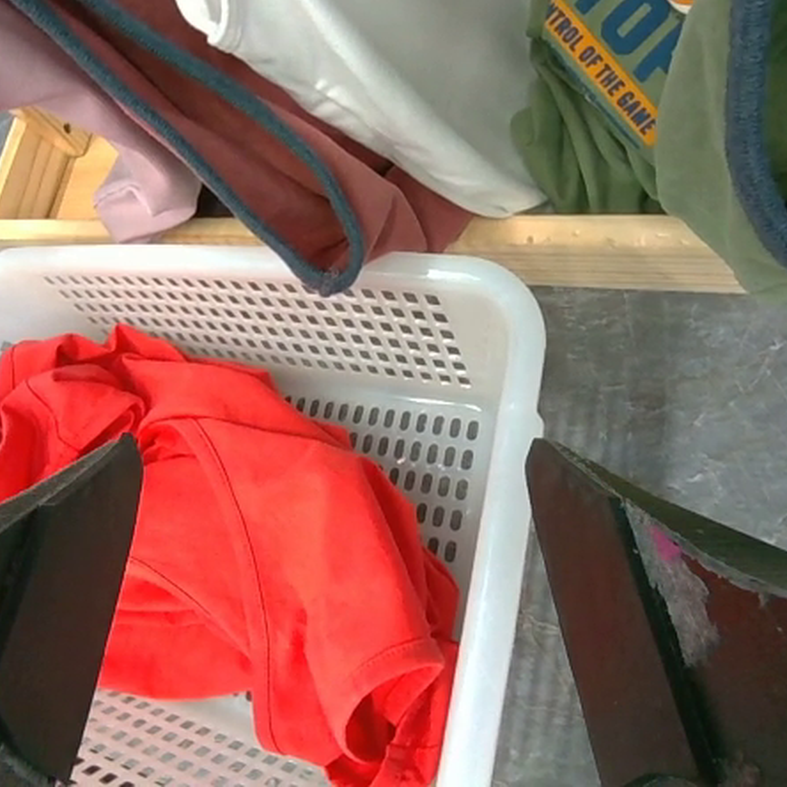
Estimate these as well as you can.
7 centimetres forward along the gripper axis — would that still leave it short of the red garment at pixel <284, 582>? No
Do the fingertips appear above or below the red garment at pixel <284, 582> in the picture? Above
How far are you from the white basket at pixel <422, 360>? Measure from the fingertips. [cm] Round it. ~22 centimetres
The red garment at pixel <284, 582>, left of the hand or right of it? Left
